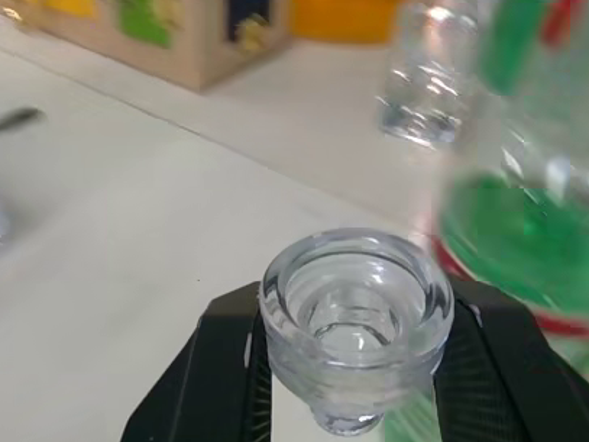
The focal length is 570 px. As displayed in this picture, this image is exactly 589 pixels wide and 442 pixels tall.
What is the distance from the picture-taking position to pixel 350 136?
1.259 feet

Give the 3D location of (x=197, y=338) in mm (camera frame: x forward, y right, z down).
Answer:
(73, -13, 15)

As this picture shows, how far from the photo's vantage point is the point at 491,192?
0.145 m

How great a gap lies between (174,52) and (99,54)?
8.2 cm

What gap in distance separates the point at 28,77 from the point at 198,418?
16.51 inches

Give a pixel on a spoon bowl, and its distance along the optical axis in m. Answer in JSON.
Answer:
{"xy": [7, 121], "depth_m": 0.371}

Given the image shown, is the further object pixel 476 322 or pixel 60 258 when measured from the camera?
pixel 60 258

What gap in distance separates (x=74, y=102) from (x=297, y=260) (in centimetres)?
34.9

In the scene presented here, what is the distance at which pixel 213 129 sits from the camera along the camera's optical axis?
0.380 m

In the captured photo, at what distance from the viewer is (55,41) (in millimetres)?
462

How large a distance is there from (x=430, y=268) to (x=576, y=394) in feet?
0.101

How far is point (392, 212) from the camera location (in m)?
0.326

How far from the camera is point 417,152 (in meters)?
0.374

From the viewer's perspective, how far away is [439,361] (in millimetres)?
81

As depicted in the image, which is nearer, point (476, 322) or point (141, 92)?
point (476, 322)

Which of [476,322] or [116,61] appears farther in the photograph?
[116,61]

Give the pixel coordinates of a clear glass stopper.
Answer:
(358, 318)

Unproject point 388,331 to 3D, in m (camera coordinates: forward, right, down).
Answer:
(0.091, 0.015, 0.018)

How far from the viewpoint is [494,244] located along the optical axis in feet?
0.462
